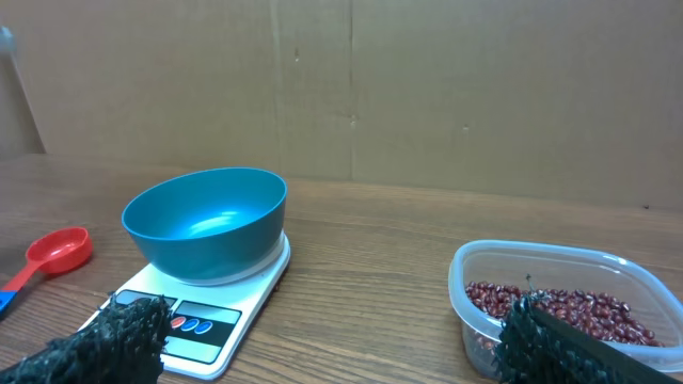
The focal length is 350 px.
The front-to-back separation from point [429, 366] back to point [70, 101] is 49 centimeters.
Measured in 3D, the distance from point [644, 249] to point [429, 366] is 35 centimeters.
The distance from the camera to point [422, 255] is 44 centimeters.
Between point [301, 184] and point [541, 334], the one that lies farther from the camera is point [301, 184].
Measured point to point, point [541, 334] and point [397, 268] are 34 centimeters apart.
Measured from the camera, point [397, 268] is 41 centimeters away.
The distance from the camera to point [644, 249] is 43 centimeters.
